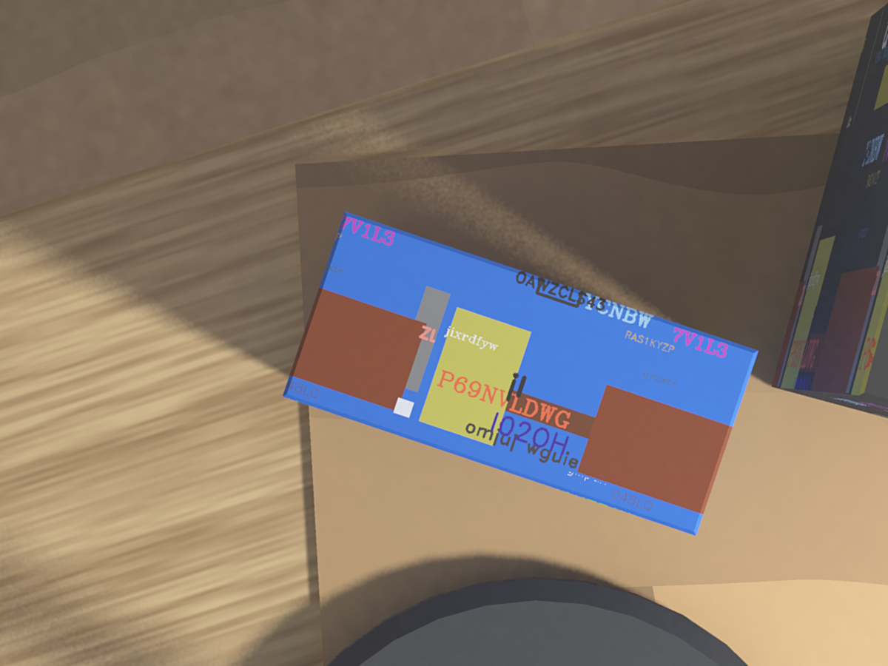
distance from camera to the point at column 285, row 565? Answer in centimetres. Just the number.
85.0

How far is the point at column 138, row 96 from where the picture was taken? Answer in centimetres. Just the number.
171.0

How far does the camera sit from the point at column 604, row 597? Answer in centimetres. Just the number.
83.2

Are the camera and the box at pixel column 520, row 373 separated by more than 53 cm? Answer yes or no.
Yes.

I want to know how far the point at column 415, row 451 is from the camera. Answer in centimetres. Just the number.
84.8

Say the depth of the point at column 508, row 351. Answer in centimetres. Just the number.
68.6

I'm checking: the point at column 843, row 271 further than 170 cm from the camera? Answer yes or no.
No.

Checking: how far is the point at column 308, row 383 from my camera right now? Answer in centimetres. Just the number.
68.5

